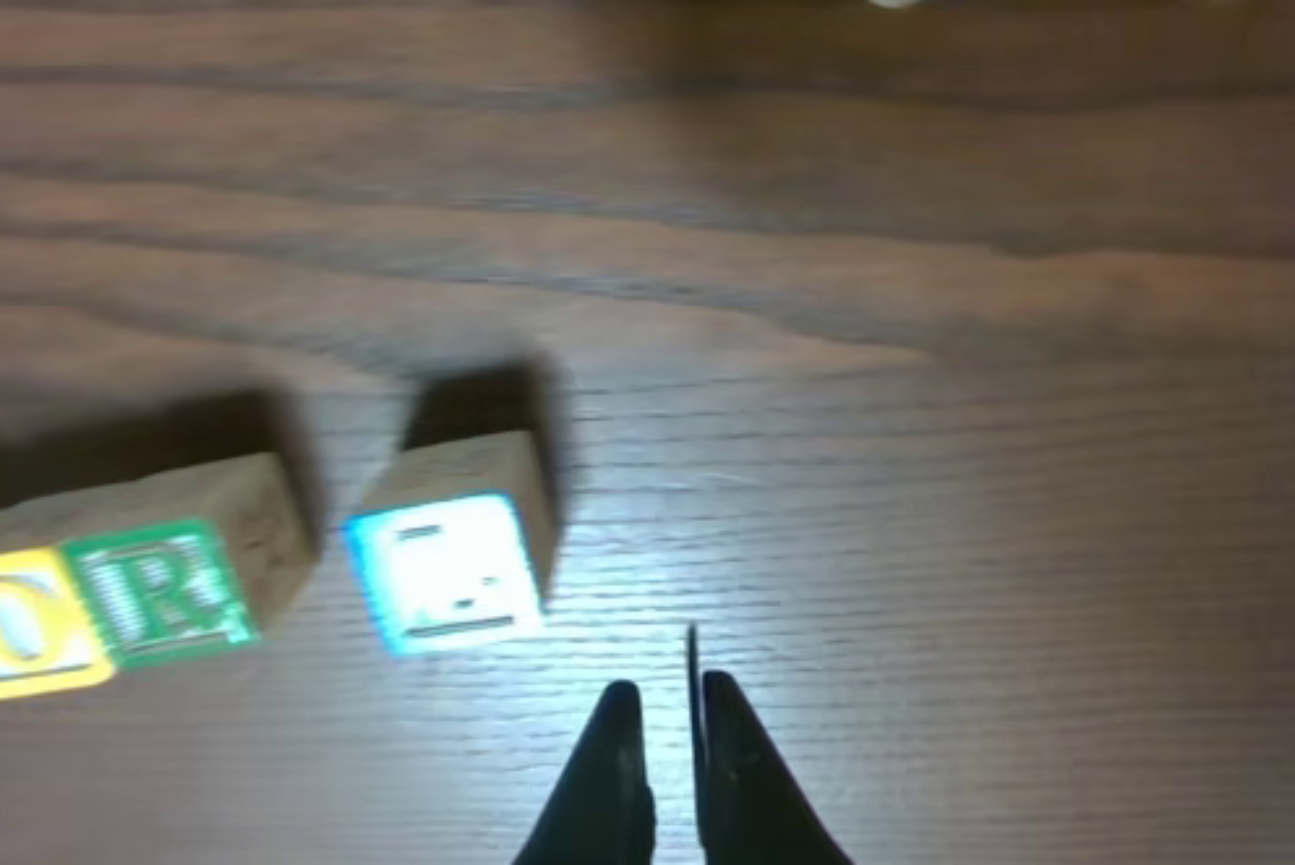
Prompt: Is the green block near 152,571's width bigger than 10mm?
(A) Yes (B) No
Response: (A) Yes

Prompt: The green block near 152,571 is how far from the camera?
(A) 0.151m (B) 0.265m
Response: (A) 0.151m

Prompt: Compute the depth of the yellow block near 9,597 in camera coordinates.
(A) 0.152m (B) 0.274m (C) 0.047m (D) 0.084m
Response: (A) 0.152m

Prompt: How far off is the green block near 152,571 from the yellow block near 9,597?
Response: 0.028m.

